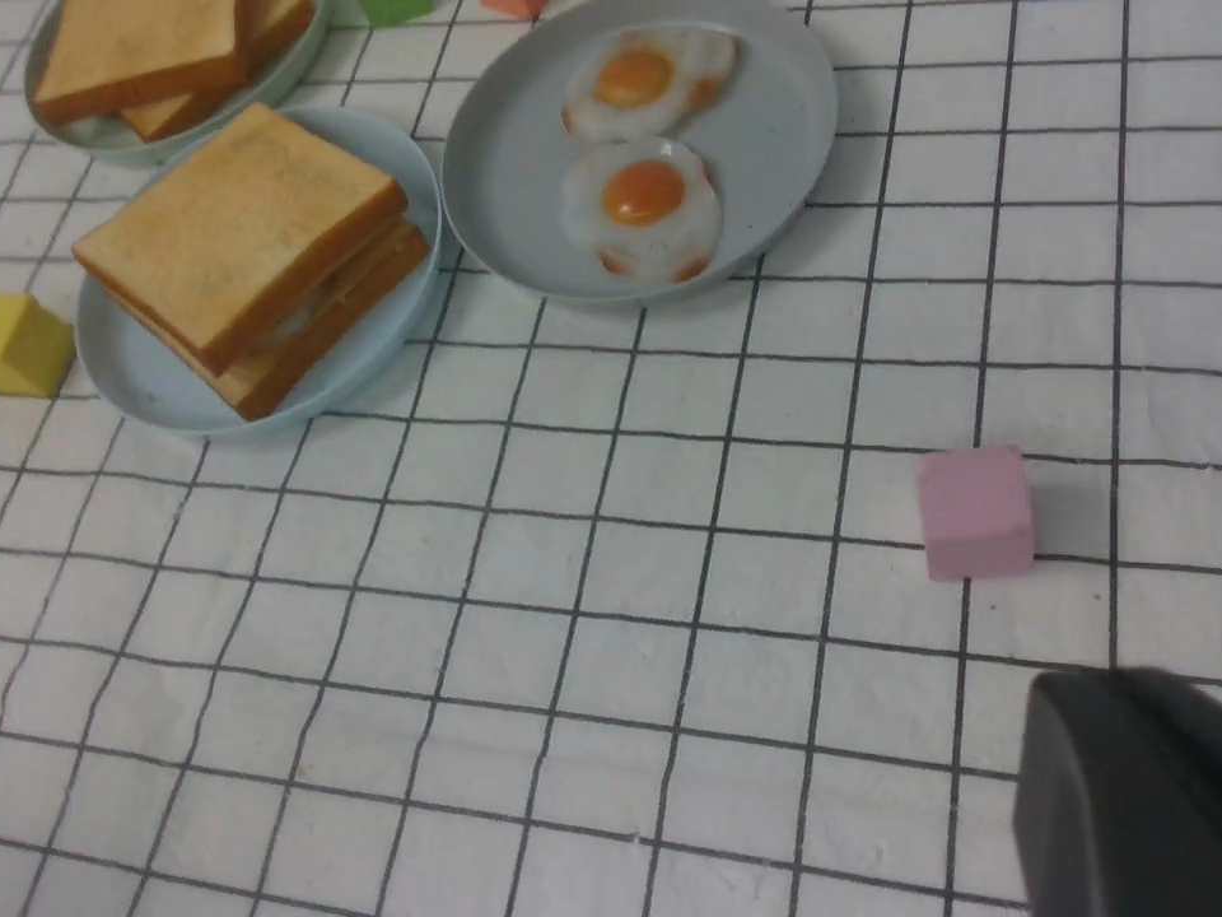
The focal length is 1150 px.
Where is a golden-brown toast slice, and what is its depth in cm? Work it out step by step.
Position in the image: (232, 237)
Edges: (144, 312), (333, 145)
Apparent span = sqrt((333 - 144)**2 + (312 - 145)**2) = 252 px
Real span ~ 11.3 cm
Distance from the camera = focal length * real span / apparent span = 1150 * 11.3 / 252 = 51.6 cm
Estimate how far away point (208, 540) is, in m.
0.499
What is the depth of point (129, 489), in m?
0.522
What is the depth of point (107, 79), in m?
0.601
